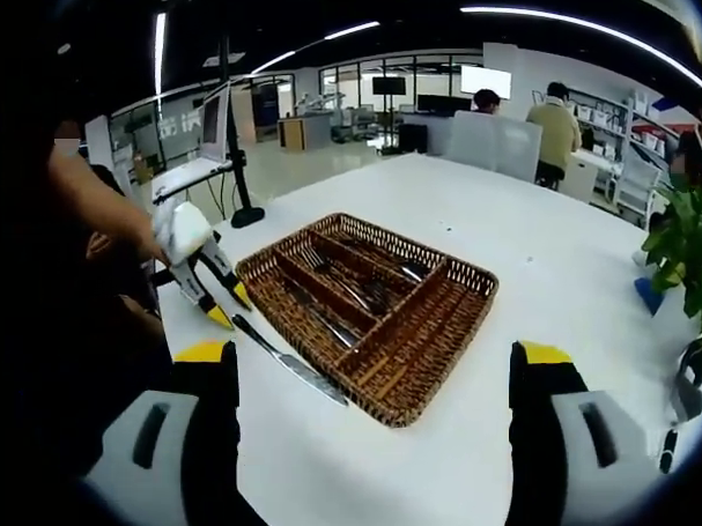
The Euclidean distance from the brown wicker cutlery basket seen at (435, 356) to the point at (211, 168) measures 28.2 inches.
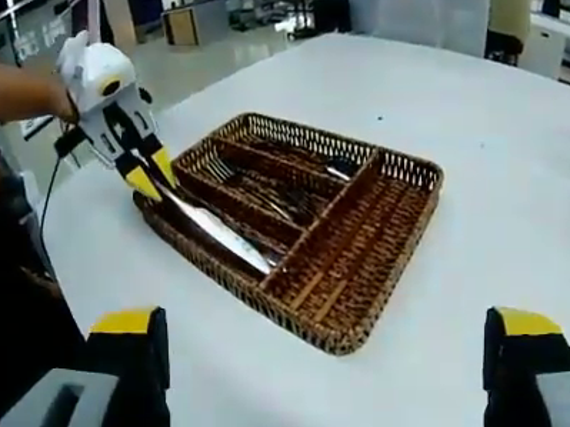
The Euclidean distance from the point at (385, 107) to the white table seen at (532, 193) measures 13.2 inches.
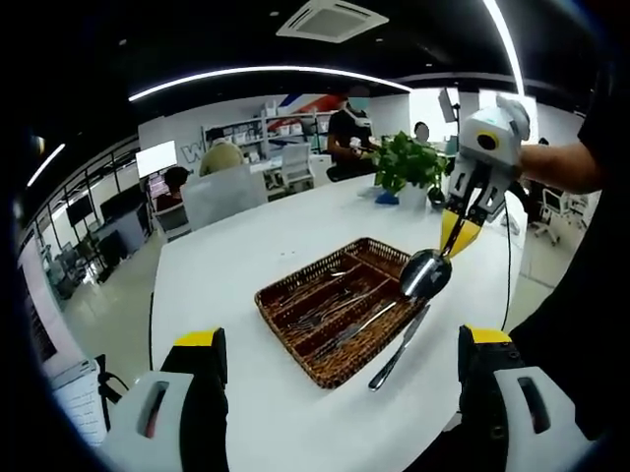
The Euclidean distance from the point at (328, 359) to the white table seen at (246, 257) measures 18.0 inches.
